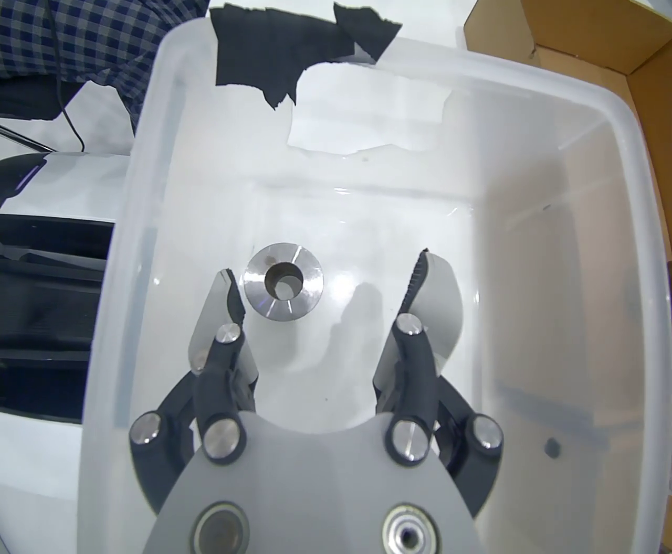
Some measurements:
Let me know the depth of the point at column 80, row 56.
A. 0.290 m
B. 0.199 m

A.

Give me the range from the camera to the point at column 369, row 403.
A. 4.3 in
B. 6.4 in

B.

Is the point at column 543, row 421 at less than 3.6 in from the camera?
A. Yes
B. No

B.

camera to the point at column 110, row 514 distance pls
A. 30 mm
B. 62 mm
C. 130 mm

B.

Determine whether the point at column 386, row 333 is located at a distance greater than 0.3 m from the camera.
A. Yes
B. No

B.

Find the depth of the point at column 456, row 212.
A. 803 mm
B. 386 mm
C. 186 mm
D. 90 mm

C.

